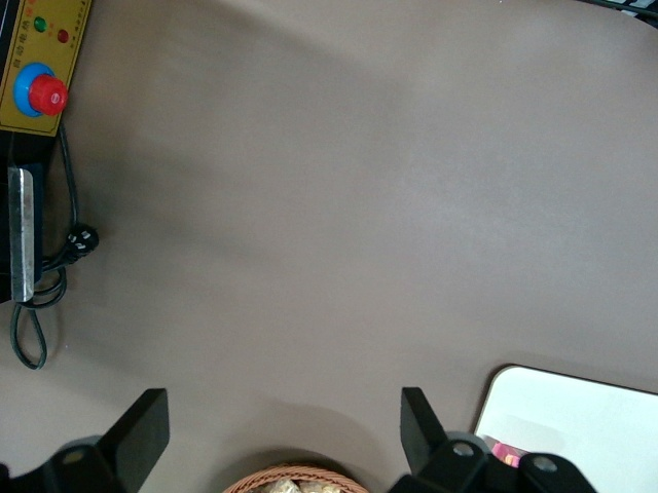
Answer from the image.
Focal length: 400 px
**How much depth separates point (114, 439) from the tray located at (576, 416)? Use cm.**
45.5

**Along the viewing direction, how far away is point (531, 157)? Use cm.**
50.1

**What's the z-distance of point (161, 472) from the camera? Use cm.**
59.6

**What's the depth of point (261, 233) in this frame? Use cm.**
52.5

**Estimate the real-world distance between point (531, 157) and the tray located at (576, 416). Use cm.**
36.9

